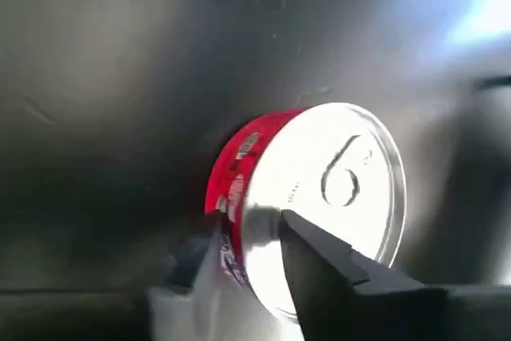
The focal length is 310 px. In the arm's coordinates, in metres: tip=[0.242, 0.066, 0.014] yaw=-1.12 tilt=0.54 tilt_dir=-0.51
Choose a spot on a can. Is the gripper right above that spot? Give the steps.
Can: pixel (308, 161)
Going straight down, the gripper lands at: (254, 222)
Gap right in the picture: about 0.018 m
Gap up in the picture: about 0.022 m
Picture right, in the arm's axes = (cos(yaw), sin(yaw)) = (cos(-1.12), sin(-1.12)) = (0.436, -0.900)
Picture up, in the arm's axes = (-sin(yaw), cos(yaw)) = (0.900, 0.436)
Move = gap right * picture right + gap up * picture up = 0.018 * (0.436, -0.900) + 0.022 * (0.900, 0.436) = (0.028, -0.007) m
Goal = tip + move = (0.242, 0.066) + (0.028, -0.007) = (0.270, 0.059) m
Length of the move = sqrt(0.028^2 + (-0.007)^2) = 0.029 m
Lined up (within 0.02 m)? 0.029 >= 0.02, so no
